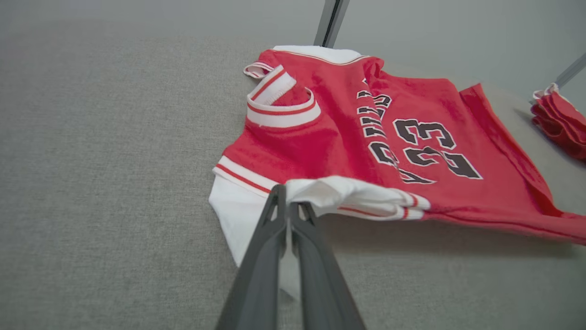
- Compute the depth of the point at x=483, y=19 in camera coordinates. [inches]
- 26.9 in
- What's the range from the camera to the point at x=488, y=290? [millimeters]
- 186 mm
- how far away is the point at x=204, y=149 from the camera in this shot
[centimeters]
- 20.1 cm
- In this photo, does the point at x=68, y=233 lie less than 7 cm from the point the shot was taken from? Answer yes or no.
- no
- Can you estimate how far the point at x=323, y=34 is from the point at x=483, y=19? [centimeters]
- 52.1 cm
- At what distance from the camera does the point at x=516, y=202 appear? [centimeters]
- 23.5 cm
